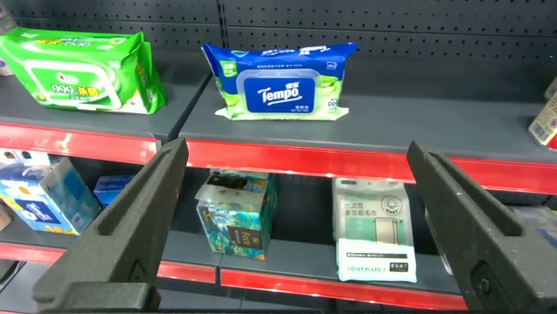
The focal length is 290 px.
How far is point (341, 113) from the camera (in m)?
0.445
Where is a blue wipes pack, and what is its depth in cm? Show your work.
Location: (279, 84)
Endpoints: (216, 82), (342, 81)
Apparent span = √((342 - 216)² + (82 - 81)²) = 126 px
Physical span ≈ 17.7 cm
Distance = focal length · physical span / apparent span = 290 · 17.7 / 126 = 40.7 cm
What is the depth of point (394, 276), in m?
0.640
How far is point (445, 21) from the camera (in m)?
0.551
